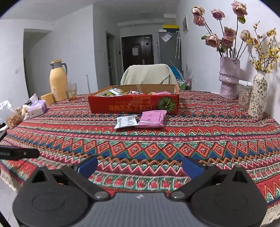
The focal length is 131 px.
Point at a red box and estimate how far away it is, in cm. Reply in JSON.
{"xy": [133, 104], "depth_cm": 41.8}
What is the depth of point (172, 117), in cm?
39.2
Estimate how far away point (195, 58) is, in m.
1.559
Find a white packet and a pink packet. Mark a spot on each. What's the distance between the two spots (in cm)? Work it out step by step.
White packet: pixel (126, 121), depth ~ 35.4 cm
Pink packet: pixel (152, 118), depth ~ 34.5 cm
Gap across the image ~ 7.2 cm
Depth gap = 35.4 - 34.5 = 0.9 cm
Distance = sqrt(gap across the image**2 + depth gap**2) = sqrt(7.2**2 + 0.9**2) = 7.3 cm
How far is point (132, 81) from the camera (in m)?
1.307
